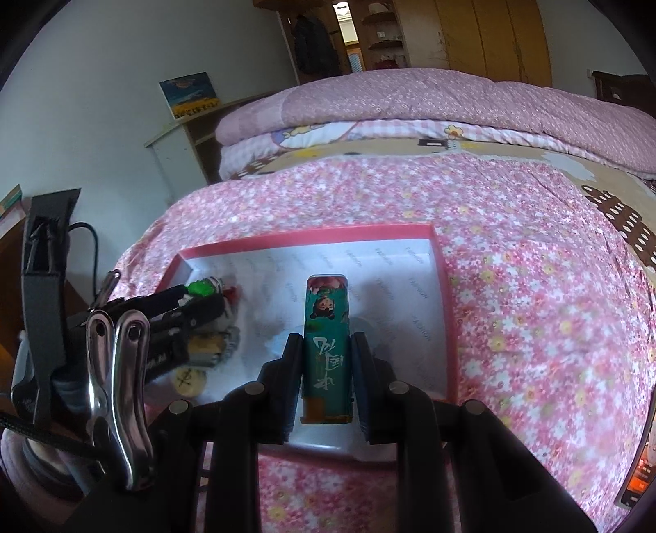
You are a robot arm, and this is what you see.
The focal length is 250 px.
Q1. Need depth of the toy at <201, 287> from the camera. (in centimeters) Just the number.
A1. 19.9

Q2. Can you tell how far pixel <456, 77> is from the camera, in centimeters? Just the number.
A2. 47.7

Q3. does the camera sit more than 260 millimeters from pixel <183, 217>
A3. yes

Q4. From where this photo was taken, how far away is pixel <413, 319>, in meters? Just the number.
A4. 0.174

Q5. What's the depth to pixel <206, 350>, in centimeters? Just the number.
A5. 18.4

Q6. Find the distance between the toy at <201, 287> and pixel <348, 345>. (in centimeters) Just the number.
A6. 14.7

